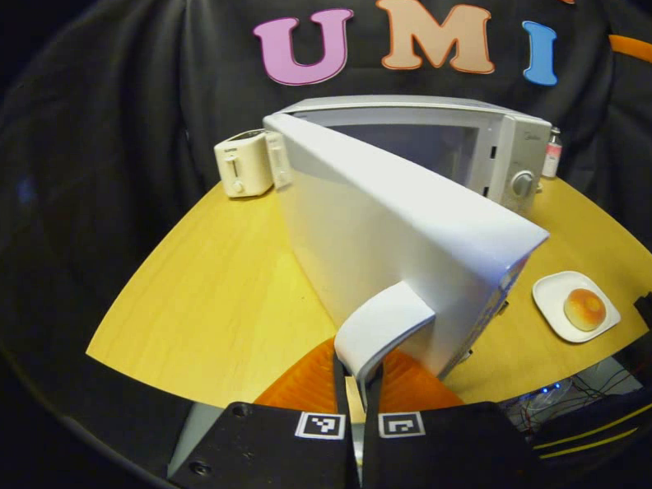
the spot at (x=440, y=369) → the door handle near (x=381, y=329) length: 44 mm
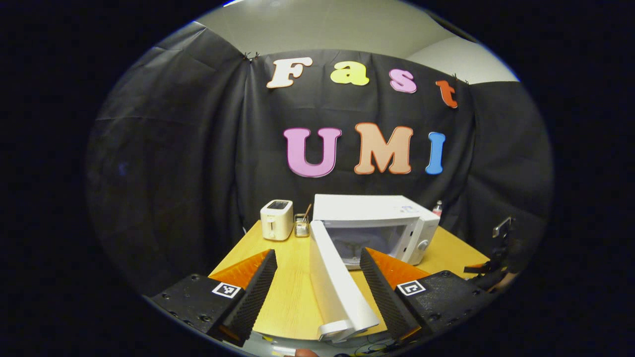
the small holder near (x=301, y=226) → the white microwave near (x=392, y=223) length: 450 mm
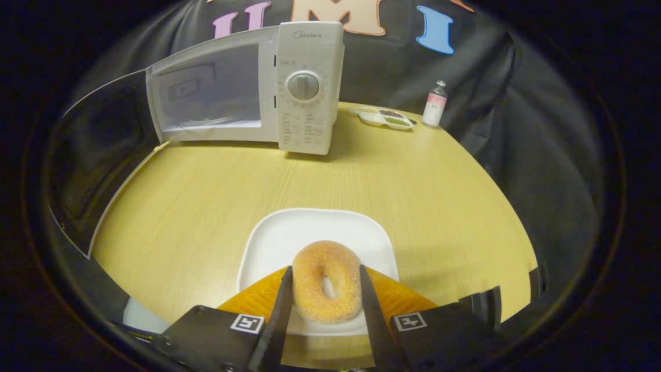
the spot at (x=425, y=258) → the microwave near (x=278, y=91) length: 301 mm
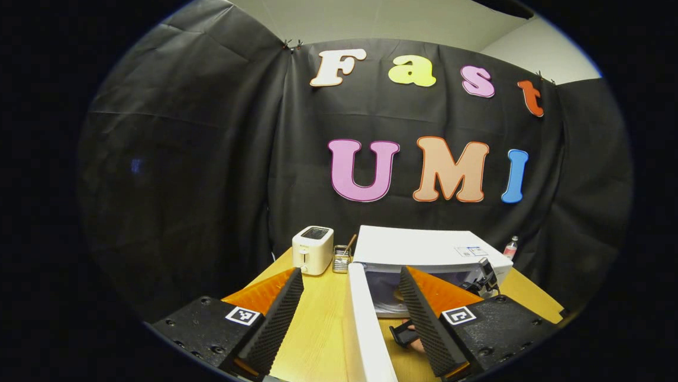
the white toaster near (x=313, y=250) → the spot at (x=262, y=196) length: 421 mm
